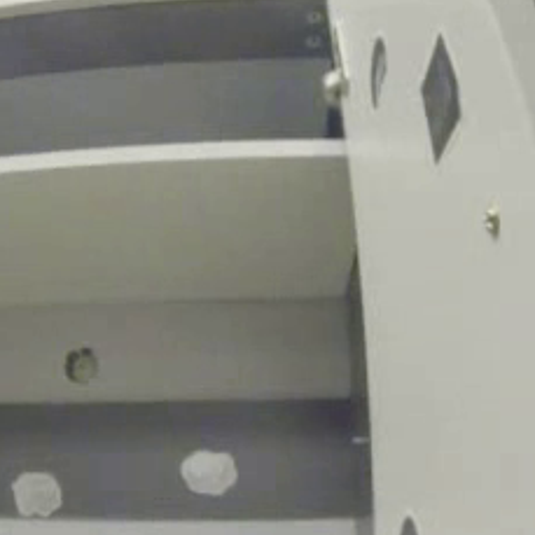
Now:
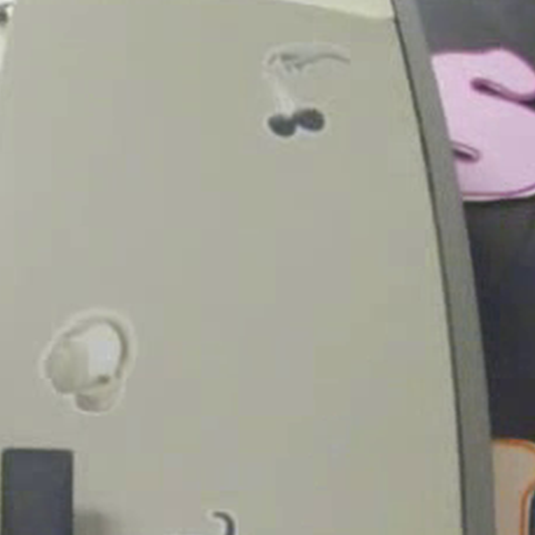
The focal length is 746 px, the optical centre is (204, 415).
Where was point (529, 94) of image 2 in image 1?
hidden
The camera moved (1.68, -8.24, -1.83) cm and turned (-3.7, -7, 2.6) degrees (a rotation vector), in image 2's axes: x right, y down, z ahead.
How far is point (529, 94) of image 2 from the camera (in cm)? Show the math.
Match in image 1: hidden, so can't triangulate
Depth ≈ 75.7 cm
